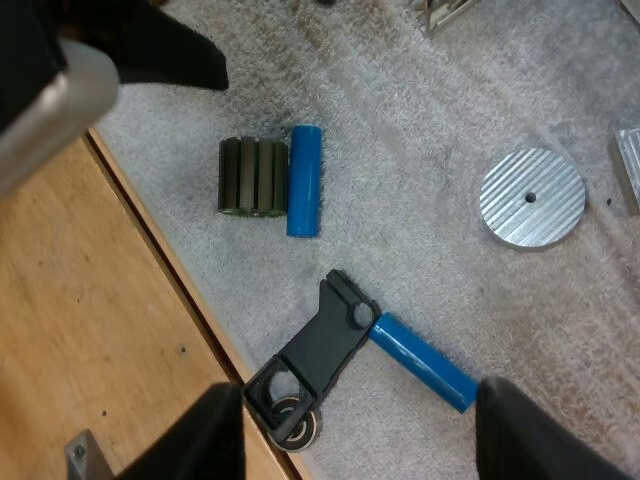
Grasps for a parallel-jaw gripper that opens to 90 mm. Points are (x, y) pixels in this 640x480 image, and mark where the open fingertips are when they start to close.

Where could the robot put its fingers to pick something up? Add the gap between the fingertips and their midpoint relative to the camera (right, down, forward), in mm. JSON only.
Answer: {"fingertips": [[461, 197], [604, 210]], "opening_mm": 71, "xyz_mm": [107, -24, 322]}

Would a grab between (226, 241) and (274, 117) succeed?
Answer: Yes

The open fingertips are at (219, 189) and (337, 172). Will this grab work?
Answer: Yes

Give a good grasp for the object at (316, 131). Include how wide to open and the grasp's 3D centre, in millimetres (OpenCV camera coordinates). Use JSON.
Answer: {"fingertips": [[247, 239], [313, 105]], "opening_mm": 89, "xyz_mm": [-28, -46, 363]}

